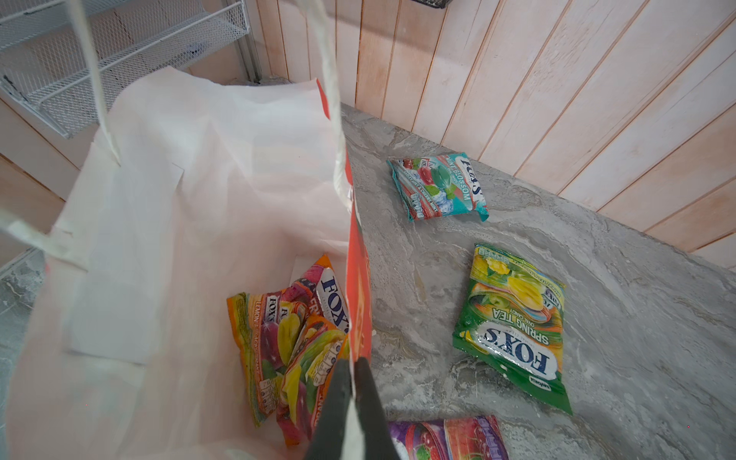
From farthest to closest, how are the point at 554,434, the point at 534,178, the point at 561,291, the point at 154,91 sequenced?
the point at 534,178 → the point at 561,291 → the point at 554,434 → the point at 154,91

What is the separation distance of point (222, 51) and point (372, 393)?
2.327ft

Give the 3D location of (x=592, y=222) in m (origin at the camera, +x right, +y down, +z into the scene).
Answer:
(0.412, -0.004, 0.436)

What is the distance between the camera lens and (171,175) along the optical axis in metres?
0.177

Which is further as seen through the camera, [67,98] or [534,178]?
[534,178]

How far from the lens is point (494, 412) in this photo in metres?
0.300

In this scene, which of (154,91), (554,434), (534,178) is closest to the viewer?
(154,91)

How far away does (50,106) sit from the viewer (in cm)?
29.3

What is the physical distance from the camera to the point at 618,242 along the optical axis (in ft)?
1.371

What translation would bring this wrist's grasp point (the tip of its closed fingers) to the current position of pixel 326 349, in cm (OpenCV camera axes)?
(-1.9, 4.7, 12.3)

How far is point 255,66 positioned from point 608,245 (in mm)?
793

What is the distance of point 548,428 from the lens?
0.965 ft

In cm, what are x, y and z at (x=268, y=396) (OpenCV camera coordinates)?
(-8.3, 16.2, 26.1)

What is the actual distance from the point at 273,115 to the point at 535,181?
495mm

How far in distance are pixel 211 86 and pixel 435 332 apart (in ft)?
1.131

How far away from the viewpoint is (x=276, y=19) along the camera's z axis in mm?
532

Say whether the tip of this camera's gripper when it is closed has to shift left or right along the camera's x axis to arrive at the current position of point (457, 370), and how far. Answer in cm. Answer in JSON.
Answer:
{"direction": "right", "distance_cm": 13.5}

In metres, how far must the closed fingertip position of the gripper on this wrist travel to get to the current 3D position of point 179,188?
0.168

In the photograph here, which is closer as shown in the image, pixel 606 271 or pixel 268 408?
pixel 268 408

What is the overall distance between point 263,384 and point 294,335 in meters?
0.053

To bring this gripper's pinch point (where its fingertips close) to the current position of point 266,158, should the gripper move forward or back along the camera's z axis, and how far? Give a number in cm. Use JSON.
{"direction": "forward", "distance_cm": 9.7}

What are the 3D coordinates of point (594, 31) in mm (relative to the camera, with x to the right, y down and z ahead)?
(299, -221, 314)

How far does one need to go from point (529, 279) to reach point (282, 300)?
1.079ft

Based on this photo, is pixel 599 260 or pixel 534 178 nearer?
pixel 599 260

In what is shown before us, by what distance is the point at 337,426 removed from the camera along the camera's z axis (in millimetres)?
63

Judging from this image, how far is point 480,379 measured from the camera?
317mm

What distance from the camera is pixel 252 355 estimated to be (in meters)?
0.260
